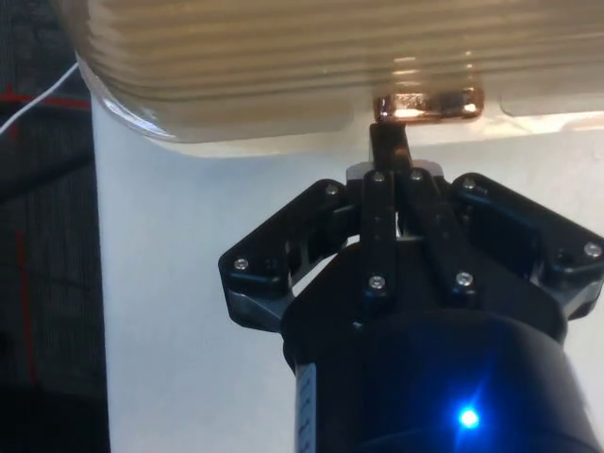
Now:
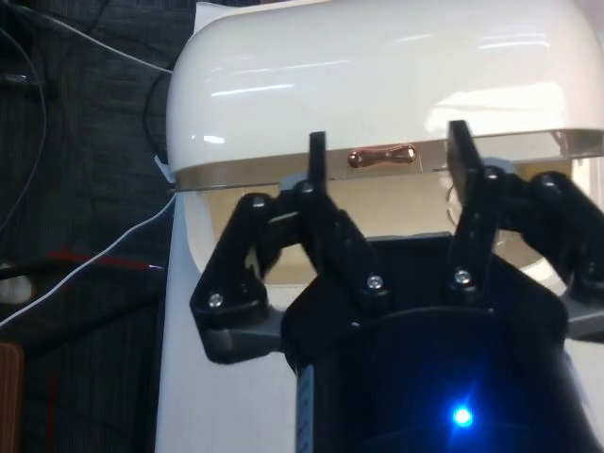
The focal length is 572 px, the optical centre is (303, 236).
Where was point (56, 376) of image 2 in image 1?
[22, 233]
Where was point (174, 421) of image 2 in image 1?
[122, 307]
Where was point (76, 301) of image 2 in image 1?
[32, 151]
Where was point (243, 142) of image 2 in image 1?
out of view
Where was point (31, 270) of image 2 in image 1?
out of view
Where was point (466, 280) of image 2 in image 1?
moved
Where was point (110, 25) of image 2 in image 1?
out of view
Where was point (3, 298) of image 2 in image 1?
out of view
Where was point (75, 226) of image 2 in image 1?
[18, 60]
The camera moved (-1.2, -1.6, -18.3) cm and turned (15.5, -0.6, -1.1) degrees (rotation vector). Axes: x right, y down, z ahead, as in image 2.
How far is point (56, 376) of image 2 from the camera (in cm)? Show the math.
Match in image 1: (22, 233)
Lens distortion: small
Without the rotation = (22, 233) rotated by (-15.5, 0.6, 1.1) degrees = (18, 385)
Disparity in x = 18 - 56 = -38 px
Pixels from centre = 18 - 303 = -285 px
Depth = (focal length * move right - pixels from centre * move ahead) / disparity = (572 * (-1.2) - (-285) * (-18.3)) / (-38) = (-686.4 - 5215.5) / (-38) = -5901.9 / (-38) = 155.3 cm
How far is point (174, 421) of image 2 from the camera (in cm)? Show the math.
Match in image 1: (122, 307)
Lens distortion: small
Without the rotation = (122, 307) rotated by (-15.5, 0.6, 1.1) degrees = (113, 469)
Disparity in x = 113 - 174 = -61 px
Pixels from centre = 113 - 303 = -190 px
Depth = (focal length * move right - pixels from centre * move ahead) / disparity = (572 * (-1.2) - (-190) * (-18.3)) / (-61) = (-686.4 - 3477) / (-61) = -4163.4 / (-61) = 68.3 cm
